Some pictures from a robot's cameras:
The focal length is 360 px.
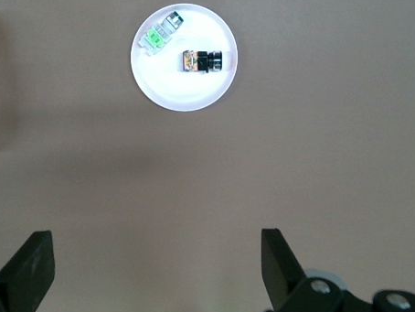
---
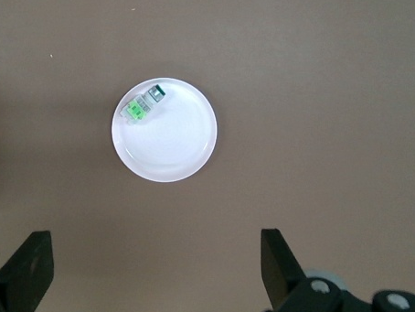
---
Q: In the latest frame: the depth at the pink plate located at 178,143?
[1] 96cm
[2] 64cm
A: 2
